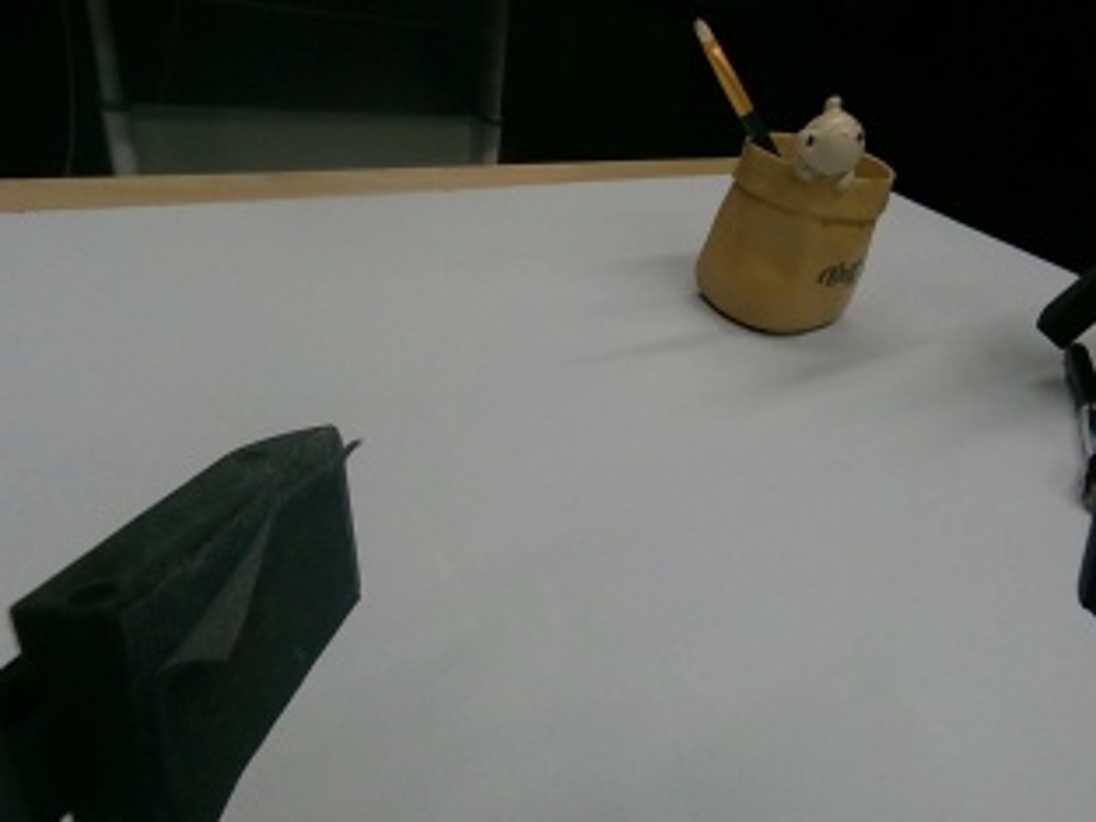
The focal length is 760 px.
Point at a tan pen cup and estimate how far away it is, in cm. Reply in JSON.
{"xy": [782, 257], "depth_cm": 34.5}
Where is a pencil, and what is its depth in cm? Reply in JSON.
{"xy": [758, 131], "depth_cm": 34.1}
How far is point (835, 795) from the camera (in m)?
0.173
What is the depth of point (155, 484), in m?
0.210
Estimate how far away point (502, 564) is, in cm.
21.1
